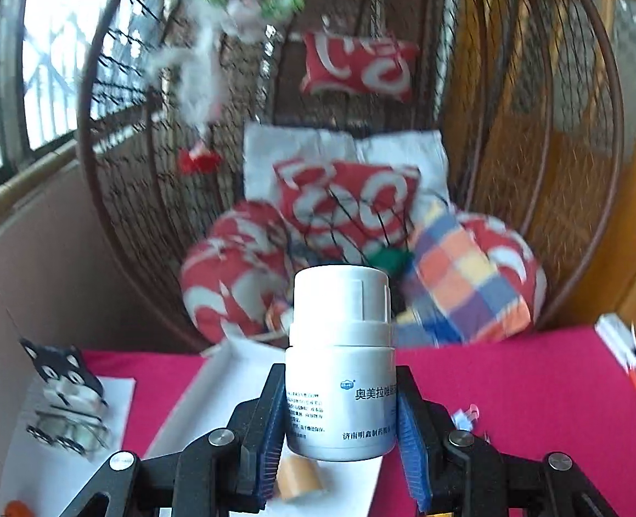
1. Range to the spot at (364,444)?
8.5 cm.
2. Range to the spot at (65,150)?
52.5 cm.
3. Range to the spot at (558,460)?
5.5 cm.
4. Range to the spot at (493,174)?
81.6 cm.
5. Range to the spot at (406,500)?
31.9 cm.
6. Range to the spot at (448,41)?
111.6 cm.
